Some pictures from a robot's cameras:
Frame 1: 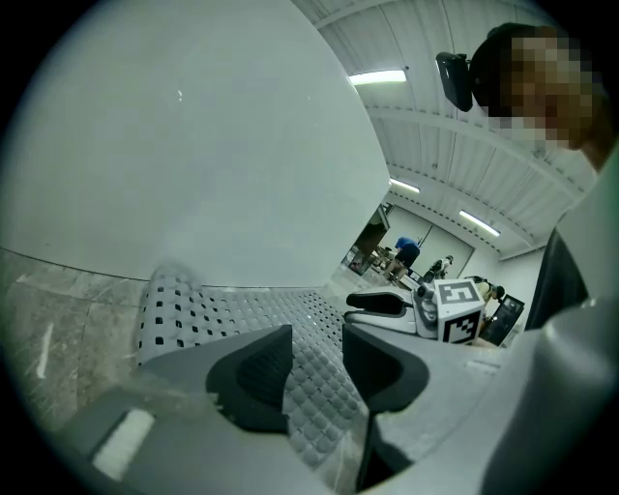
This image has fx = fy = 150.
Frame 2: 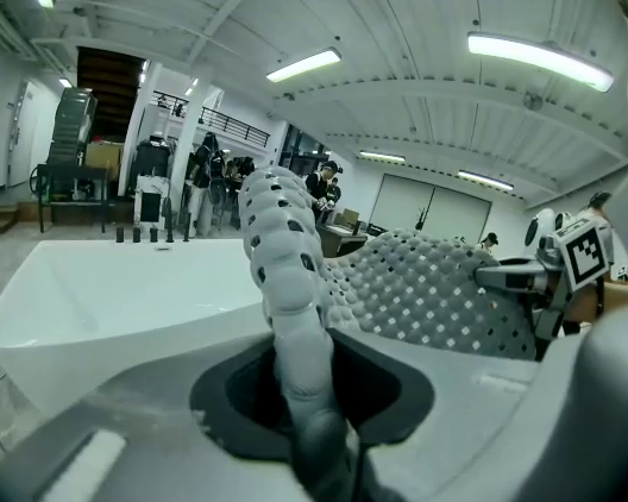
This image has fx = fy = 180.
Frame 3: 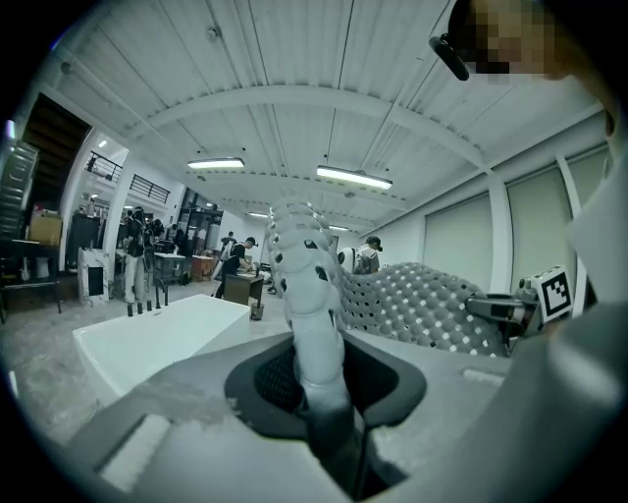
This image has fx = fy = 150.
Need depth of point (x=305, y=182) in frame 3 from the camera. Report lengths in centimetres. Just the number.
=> 287.6
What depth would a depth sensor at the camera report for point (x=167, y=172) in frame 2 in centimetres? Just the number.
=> 239.2
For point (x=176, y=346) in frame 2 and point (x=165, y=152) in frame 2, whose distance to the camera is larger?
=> point (x=165, y=152) in frame 2
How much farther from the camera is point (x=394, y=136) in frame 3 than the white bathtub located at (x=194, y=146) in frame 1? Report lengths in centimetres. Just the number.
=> 128.4
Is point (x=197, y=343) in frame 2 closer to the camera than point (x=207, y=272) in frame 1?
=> No
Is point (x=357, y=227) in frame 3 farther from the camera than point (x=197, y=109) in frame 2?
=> Yes
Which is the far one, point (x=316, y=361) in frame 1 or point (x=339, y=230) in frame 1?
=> point (x=339, y=230) in frame 1
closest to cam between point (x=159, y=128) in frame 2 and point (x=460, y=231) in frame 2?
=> point (x=159, y=128) in frame 2
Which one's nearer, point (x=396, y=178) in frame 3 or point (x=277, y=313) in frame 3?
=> point (x=396, y=178) in frame 3
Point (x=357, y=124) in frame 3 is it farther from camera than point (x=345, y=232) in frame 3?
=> No
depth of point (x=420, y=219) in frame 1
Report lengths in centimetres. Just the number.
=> 459.0
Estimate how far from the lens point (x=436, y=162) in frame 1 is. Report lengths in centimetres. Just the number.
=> 235.4
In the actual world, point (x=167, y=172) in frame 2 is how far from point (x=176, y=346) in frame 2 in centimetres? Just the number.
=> 330.9
